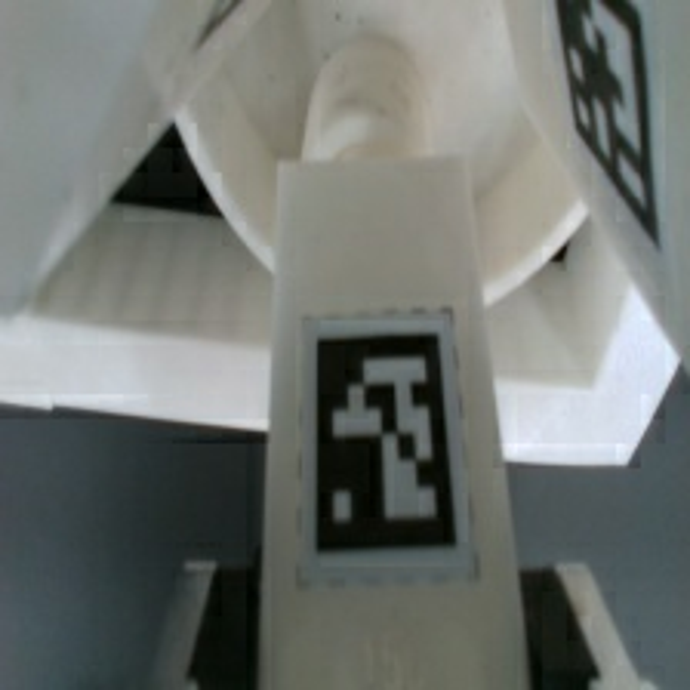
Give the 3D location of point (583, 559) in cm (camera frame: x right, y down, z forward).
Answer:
(10.6, 5.6, 22.1)

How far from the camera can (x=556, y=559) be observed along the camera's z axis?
0.728 ft

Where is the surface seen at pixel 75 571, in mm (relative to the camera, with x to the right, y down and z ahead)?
(-133, 63, 237)

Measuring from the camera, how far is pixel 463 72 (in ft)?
0.380

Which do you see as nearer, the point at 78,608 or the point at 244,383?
the point at 244,383

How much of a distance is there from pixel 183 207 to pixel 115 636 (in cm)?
17.6

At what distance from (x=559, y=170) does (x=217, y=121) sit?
7.6 cm

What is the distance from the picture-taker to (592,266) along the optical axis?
0.134 m

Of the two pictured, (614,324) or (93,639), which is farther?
(93,639)

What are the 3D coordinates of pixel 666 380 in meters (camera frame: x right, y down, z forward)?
(0.086, 0.006, 0.133)

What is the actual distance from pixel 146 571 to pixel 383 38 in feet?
0.631

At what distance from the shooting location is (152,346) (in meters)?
0.135

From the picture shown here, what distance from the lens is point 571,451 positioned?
0.146m

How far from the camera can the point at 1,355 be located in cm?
13.7

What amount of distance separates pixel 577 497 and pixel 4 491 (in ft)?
0.808

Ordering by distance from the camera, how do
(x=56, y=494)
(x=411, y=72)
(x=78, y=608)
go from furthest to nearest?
(x=78, y=608) > (x=56, y=494) > (x=411, y=72)

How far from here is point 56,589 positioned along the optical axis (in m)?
0.244

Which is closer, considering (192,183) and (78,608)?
(192,183)

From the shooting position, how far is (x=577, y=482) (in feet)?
0.655

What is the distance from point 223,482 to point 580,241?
14.6 cm

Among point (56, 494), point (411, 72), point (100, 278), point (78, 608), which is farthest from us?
point (78, 608)

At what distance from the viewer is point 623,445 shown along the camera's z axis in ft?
0.474

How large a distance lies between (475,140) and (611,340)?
0.046 m
